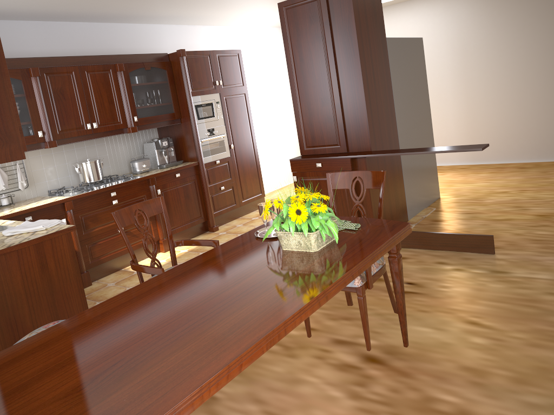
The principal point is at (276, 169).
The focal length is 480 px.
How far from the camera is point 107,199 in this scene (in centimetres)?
444

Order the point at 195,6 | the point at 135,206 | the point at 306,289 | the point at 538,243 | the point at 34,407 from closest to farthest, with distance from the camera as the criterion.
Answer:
the point at 34,407 < the point at 306,289 < the point at 135,206 < the point at 538,243 < the point at 195,6

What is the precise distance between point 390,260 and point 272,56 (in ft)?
19.0

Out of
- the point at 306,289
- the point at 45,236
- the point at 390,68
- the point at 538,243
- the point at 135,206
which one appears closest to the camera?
the point at 306,289

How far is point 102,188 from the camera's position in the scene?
4.35 metres

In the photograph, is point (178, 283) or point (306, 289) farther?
point (178, 283)

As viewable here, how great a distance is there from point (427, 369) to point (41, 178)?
382 cm

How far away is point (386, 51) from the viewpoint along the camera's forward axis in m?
4.37

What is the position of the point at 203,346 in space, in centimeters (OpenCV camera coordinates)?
(-19, 47, 127)

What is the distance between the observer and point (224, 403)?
7.44ft

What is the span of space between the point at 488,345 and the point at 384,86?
2521 mm

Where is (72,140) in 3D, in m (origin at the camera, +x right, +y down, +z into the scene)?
(-1.85, -0.26, 4.33)

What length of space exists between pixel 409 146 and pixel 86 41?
346cm

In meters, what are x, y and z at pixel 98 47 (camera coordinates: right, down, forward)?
(-1.89, -1.29, 5.06)

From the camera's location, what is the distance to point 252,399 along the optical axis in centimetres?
226

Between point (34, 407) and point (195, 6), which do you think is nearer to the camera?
point (34, 407)

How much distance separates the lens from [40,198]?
4.33m

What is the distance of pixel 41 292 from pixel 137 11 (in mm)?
3118

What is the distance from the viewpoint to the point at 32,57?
13.4 ft

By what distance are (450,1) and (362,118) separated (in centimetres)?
357

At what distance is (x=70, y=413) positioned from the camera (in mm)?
1066

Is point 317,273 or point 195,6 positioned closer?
point 317,273

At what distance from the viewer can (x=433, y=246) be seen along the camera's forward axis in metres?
3.78
